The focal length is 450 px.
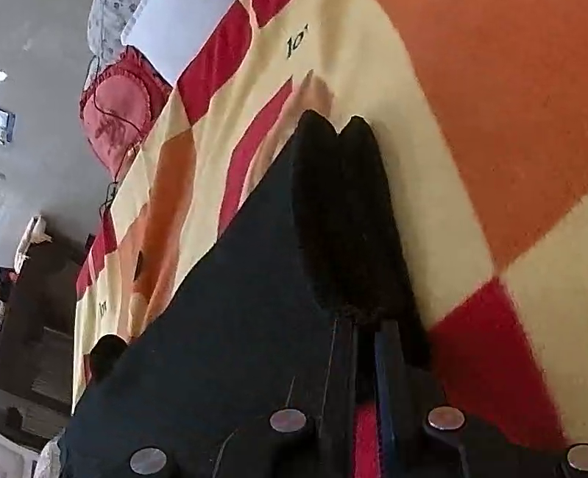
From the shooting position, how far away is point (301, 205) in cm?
15.9

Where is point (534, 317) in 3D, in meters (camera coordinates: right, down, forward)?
(0.053, 0.018, 0.090)

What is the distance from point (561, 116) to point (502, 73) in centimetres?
3.2

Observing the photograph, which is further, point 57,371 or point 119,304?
point 57,371

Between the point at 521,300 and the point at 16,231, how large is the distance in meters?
2.577

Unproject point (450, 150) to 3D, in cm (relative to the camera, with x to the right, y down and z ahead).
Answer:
(4.9, -2.8, 13.6)

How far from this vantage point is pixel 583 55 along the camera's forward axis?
0.300 ft

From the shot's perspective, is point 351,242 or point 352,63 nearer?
point 351,242

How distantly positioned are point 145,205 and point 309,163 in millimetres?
404

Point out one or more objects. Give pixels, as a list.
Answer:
- pants [235, 296]

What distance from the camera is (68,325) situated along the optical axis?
2586 mm

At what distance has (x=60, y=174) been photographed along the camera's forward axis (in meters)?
1.862

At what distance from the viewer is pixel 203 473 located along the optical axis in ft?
0.231

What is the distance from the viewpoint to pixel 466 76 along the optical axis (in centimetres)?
13.8

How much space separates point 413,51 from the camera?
178 mm

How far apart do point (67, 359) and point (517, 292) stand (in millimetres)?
2949

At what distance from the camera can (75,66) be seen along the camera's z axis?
4.838 ft

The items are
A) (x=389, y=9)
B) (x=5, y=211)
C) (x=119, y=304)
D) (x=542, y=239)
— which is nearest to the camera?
(x=542, y=239)
